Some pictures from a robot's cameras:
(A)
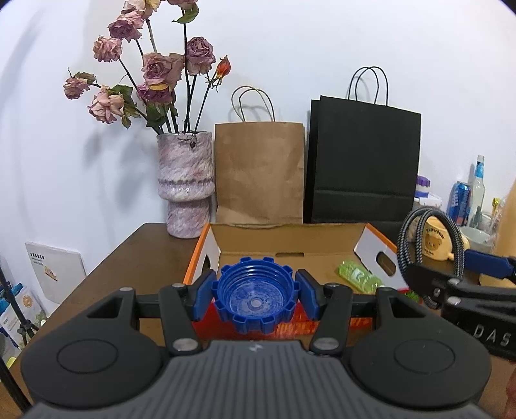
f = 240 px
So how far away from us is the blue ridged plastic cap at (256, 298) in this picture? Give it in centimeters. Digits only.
14.1

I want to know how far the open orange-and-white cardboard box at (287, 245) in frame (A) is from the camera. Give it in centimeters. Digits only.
48.1

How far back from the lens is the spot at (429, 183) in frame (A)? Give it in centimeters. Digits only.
48.6

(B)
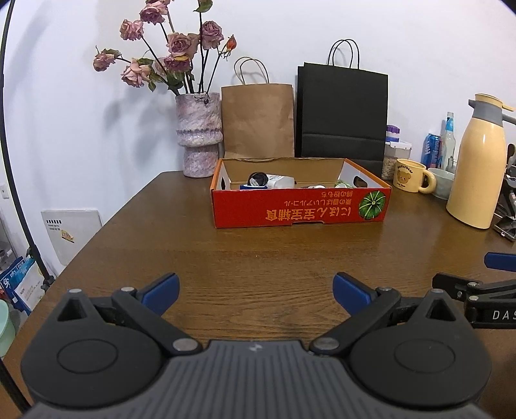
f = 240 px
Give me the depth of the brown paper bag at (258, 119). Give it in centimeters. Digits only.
64.7

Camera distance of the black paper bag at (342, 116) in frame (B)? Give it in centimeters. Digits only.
59.1

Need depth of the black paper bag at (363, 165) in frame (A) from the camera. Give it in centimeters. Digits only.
47.4

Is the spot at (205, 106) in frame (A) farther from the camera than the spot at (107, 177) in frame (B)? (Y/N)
N

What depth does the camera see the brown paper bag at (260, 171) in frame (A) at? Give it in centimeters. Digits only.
53.6

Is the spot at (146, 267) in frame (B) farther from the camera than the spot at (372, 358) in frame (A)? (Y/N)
Y

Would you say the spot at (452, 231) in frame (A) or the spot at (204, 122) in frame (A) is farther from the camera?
spot at (204, 122) in frame (A)

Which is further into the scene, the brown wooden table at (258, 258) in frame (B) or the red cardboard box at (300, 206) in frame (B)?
red cardboard box

